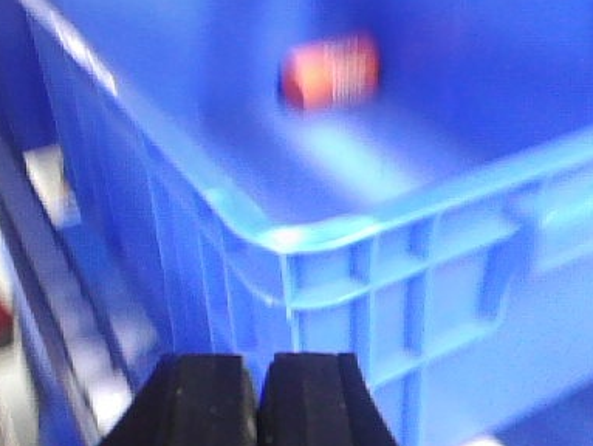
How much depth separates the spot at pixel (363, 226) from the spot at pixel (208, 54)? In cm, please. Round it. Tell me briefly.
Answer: 38 cm behind.
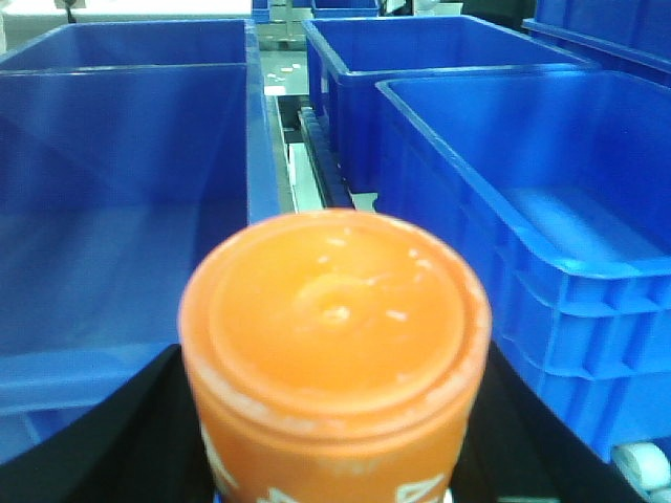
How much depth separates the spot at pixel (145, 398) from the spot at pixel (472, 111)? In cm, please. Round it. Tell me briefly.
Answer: 56 cm behind.
